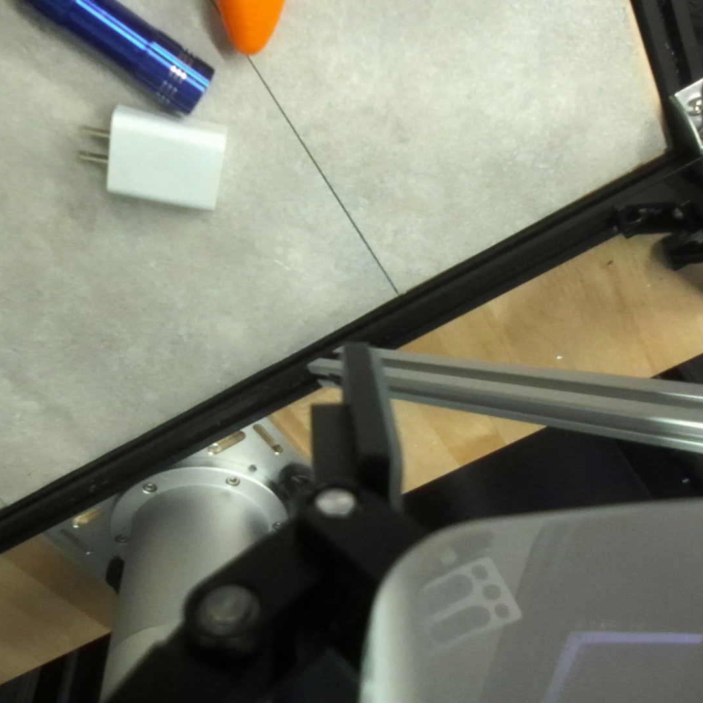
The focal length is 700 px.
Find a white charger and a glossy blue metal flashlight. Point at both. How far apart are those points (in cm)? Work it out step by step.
White charger: pixel (162, 159), depth: about 32.5 cm
Glossy blue metal flashlight: pixel (183, 64), depth: about 30.8 cm
Offset in the image plane: about 4.0 cm
Depth offset = 32.5 - 30.8 = 1.7 cm
Total distance = sqrt(offset in the image plane^2 + depth offset^2) = sqrt(4.0^2 + 1.7^2) = 4.3 cm
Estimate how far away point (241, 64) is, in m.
0.328
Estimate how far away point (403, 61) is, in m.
0.332
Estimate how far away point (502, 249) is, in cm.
38.8
